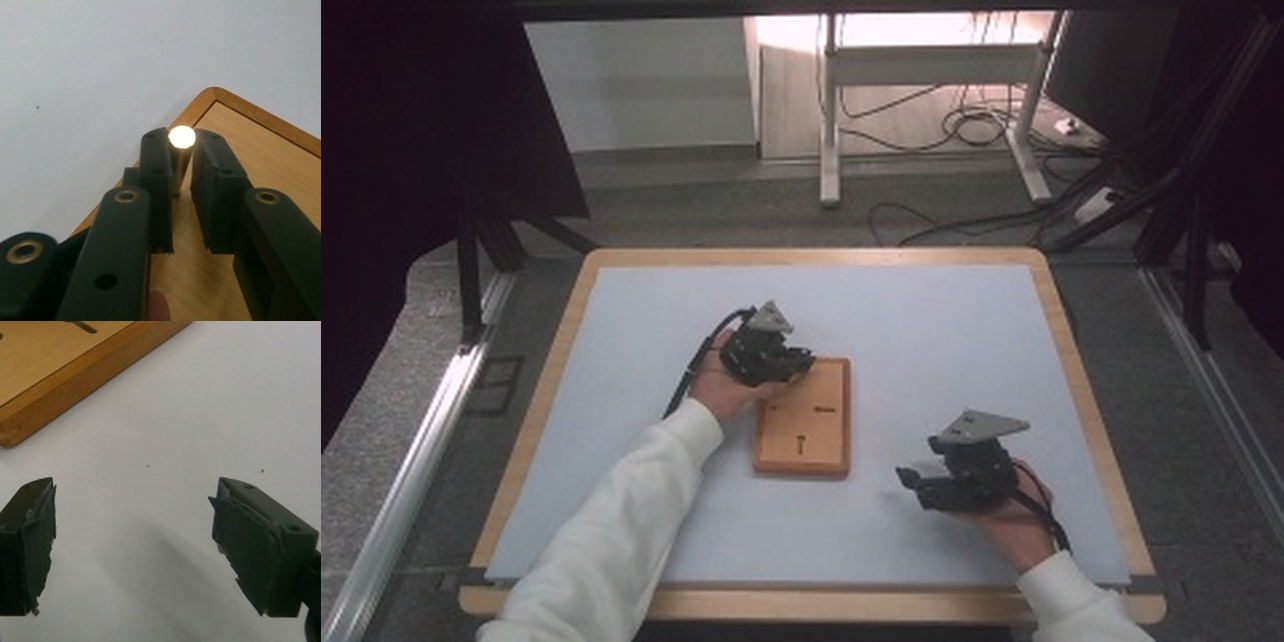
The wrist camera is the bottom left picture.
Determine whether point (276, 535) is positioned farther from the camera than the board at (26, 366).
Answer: No
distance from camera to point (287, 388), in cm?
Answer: 19.5 cm or so.
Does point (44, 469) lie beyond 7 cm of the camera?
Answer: Yes
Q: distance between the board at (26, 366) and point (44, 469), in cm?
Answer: About 5.9 cm apart.
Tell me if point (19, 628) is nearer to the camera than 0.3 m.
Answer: Yes
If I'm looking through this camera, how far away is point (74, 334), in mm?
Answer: I'd say 171 mm.
